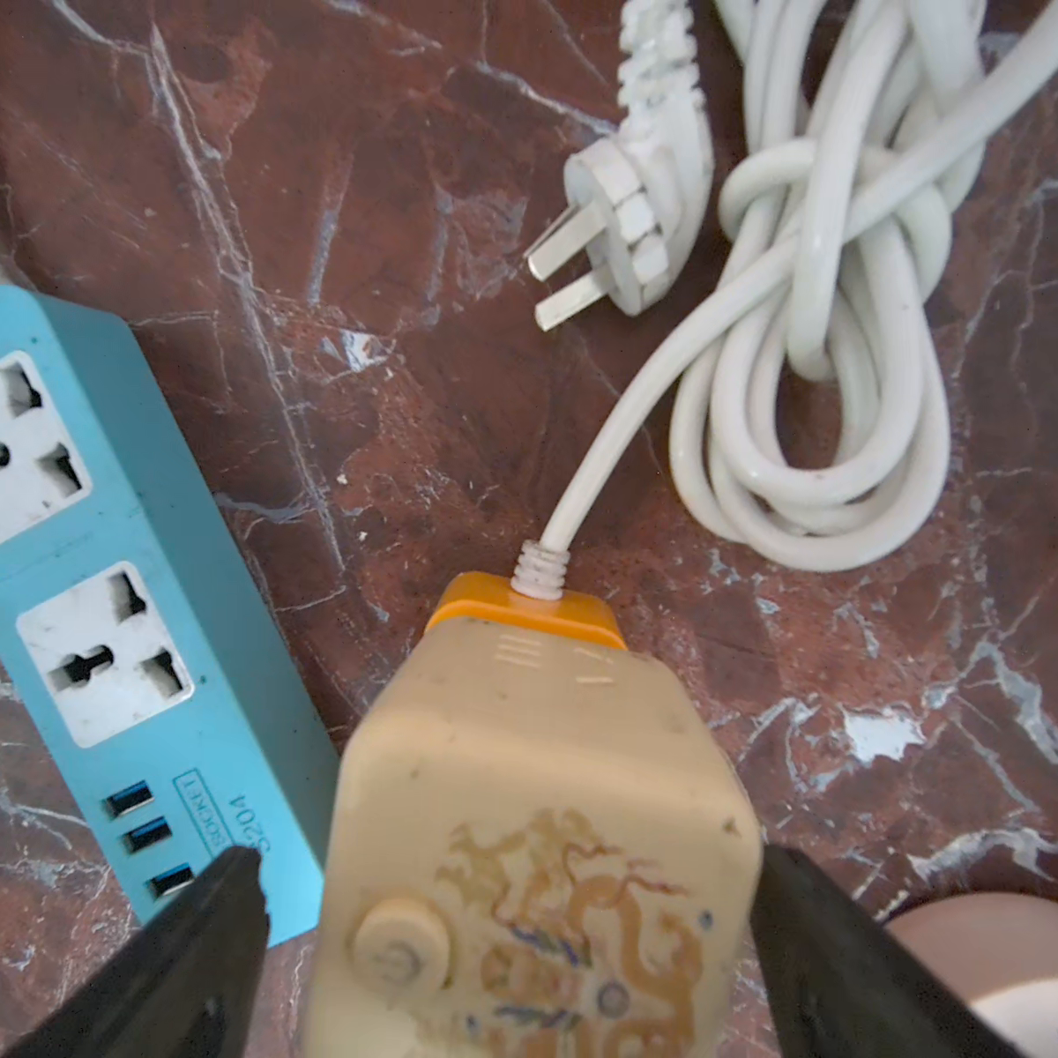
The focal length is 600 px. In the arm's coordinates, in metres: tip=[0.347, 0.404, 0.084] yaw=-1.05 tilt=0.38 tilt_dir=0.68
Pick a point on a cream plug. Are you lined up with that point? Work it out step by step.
Cream plug: at (532, 853)
Going straight down, the gripper lands at: (511, 872)
Error right in the picture ≈ 0.003 m
Error up in the picture ≈ 0.014 m
Picture right, in the arm's axes = (cos(yaw), sin(yaw)) = (cos(-1.05), sin(-1.05)) = (0.498, -0.867)
Picture up, in the arm's axes = (-sin(yaw), cos(yaw)) = (0.867, 0.498)
Move = error right × picture right + error up × picture up = 0.003 × (0.498, -0.867) + 0.014 × (0.867, 0.498) = (0.014, 0.004) m
New position = tip + move = (0.347, 0.404) + (0.014, 0.004) = (0.361, 0.408) m
Length of the move = √(0.014² + 0.004²) = 0.015 m
Lined up (within 0.02 m)? 0.015 < 0.02, so yes
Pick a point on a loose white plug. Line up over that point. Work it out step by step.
Loose white plug: at (625, 221)
Going straight down, the gripper lands at: (511, 872)
Error right in the picture ≈ 0.021 m
Error up in the picture ≈ 0.108 m
Picture right, in the arm's axes = (cos(yaw), sin(yaw)) = (cos(-1.05), sin(-1.05)) = (0.498, -0.867)
Picture up, in the arm's axes = (-sin(yaw), cos(yaw)) = (0.867, 0.498)
Move = error right × picture right + error up × picture up = 0.021 × (0.498, -0.867) + 0.108 × (0.867, 0.498) = (0.104, 0.036) m
New position = tip + move = (0.347, 0.404) + (0.104, 0.036) = (0.451, 0.440) m
Length of the move = √(0.104² + 0.036²) = 0.110 m
Lined up to begin with (within 0.02 m)? 0.110 ≥ 0.02, so no
